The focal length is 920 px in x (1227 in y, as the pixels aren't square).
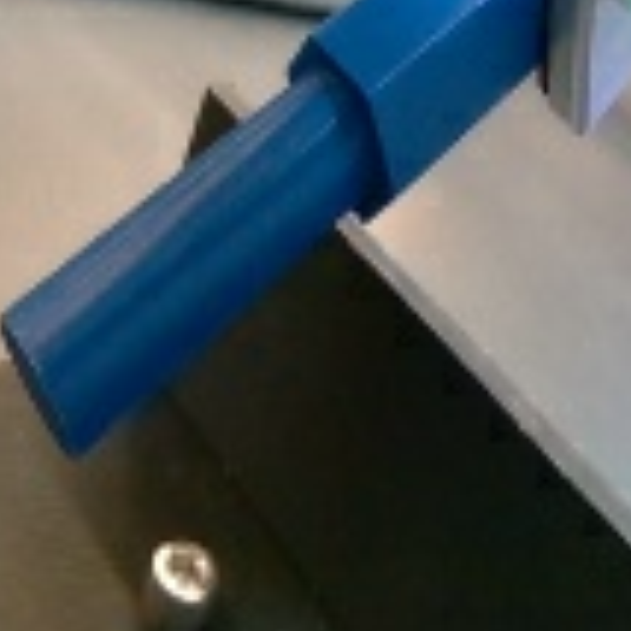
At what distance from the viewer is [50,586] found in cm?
13.9

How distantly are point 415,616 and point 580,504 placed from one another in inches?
1.27

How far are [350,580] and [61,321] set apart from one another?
0.066 metres

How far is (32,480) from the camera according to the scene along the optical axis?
0.151 meters

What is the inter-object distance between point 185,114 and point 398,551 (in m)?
0.166

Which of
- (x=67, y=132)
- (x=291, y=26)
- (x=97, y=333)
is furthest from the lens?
(x=291, y=26)

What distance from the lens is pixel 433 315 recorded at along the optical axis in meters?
0.144

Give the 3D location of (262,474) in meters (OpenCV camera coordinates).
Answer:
(-0.008, 0.020, 0.165)

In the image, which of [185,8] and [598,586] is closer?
[598,586]

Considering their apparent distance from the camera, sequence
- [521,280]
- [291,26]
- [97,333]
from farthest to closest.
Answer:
[291,26] → [521,280] → [97,333]

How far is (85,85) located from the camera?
0.270 metres

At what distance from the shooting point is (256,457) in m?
0.166

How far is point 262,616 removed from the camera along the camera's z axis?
0.151 meters

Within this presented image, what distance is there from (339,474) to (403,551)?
0.58 inches

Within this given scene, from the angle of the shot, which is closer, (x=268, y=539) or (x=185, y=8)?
(x=268, y=539)

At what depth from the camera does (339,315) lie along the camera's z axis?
15.2cm

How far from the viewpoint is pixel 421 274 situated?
11.11 inches

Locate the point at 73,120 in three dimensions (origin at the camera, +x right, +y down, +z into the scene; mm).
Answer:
(-62, -39, 252)

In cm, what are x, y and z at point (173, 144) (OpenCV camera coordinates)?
(-3.9, -3.7, 27.0)

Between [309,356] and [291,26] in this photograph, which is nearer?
[309,356]

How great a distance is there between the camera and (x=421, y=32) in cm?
12.1

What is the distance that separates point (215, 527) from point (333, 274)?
0.037 meters
